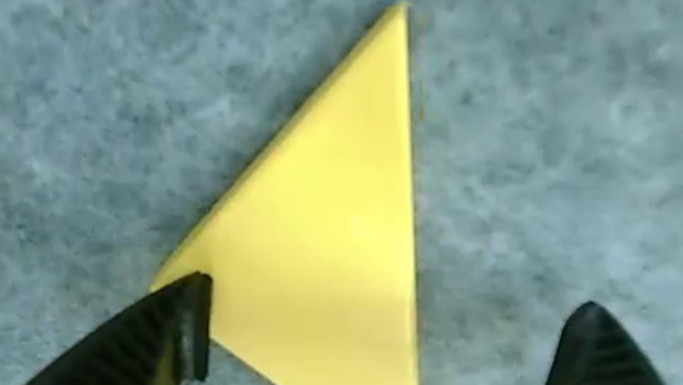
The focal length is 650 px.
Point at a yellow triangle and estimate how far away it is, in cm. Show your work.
Position in the image: (308, 247)
Edge pixels: (176, 252), (414, 244)
Size in the image = √((414 - 176)² + (252 - 244)²) = 238 px
Real size ≈ 4.1 cm
Distance from the camera = focal length · real size / size in the image = 650 · 4.1 / 238 = 11.2 cm
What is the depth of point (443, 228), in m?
0.114
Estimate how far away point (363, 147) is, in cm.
9.9
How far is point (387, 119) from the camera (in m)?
0.096
